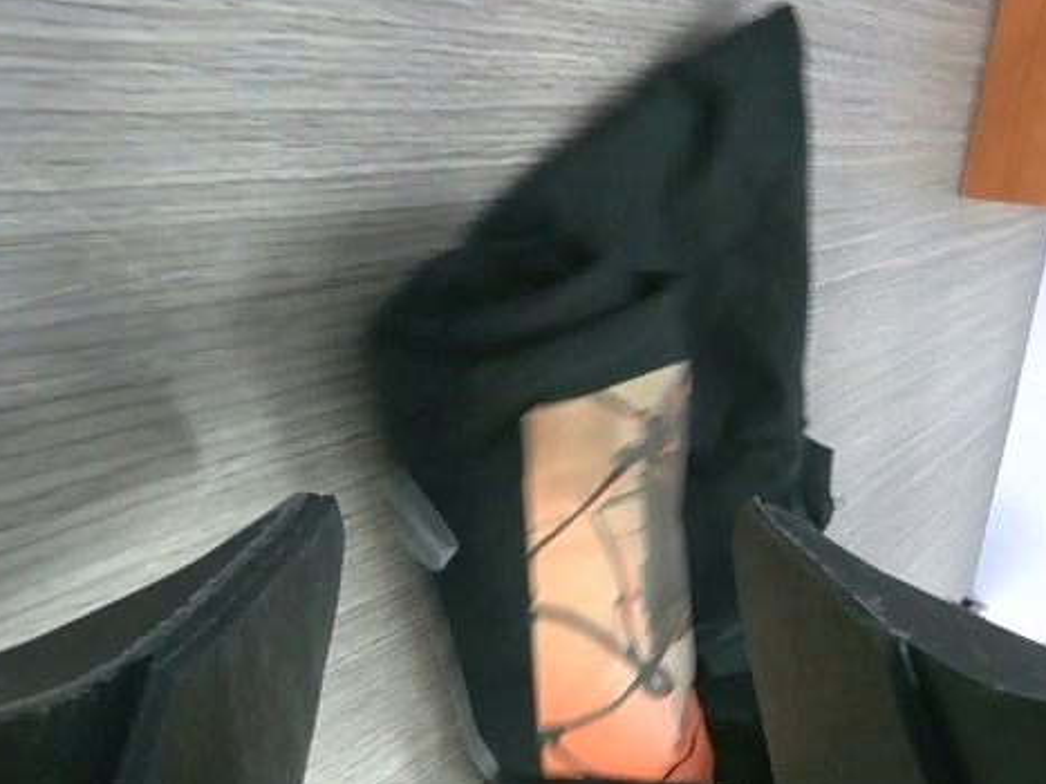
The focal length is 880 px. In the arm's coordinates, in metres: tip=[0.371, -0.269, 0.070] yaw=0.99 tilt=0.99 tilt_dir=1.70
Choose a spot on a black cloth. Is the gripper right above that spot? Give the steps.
Black cloth: pixel (648, 252)
Spot straight below the gripper: (342, 444)
Gap right in the image ≈ 0.087 m
Gap up in the image ≈ 0.033 m
Image right, in the arm's axes = (cos(yaw), sin(yaw)) = (cos(0.99), sin(0.99)) = (0.549, 0.836)
Image up, in the arm's axes = (-sin(yaw), cos(yaw)) = (-0.836, 0.549)
Move = gap right * image right + gap up * image up = 0.087 * (0.549, 0.836) + 0.033 * (-0.836, 0.549) = (0.020, 0.091) m
New position = tip + move = (0.371, -0.269) + (0.020, 0.091) = (0.391, -0.178) m
Length of the move = sqrt(0.020^2 + 0.091^2) = 0.093 m
Lined up (within 0.02 m)? 0.093 >= 0.02, so no
